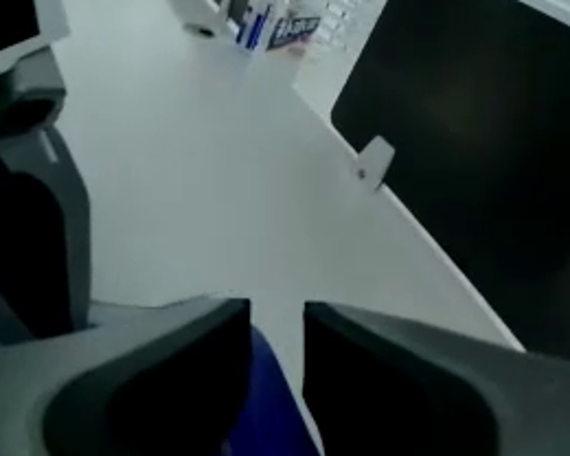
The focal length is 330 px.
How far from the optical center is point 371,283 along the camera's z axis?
0.919 ft

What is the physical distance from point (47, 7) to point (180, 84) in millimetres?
298

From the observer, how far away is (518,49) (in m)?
0.213

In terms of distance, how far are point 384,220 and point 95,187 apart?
0.272 m

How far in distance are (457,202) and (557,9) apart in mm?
198

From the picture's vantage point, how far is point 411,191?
33.5 cm

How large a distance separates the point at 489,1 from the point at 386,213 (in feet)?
0.765

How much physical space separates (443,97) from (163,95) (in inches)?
11.90

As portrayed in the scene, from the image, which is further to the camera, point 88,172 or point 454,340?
point 88,172

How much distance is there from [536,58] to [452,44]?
0.080 metres

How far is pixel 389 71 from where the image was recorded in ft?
1.053

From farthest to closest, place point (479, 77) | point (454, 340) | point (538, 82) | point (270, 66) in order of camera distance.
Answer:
point (270, 66) > point (479, 77) > point (538, 82) > point (454, 340)

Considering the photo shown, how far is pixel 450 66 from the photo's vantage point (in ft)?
0.873

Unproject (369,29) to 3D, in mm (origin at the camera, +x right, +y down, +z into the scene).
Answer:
(111, -245, 359)

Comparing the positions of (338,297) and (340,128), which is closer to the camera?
(338,297)

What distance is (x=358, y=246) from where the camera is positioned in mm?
303

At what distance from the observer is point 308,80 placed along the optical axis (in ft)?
1.536

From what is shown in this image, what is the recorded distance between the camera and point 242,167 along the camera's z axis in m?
0.313

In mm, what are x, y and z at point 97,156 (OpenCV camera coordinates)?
(-158, -53, 251)

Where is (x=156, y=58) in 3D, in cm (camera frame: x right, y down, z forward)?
(-17.8, -22.4, 39.0)

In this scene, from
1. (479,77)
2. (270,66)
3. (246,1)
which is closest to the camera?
(479,77)

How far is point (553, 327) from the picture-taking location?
0.241 m
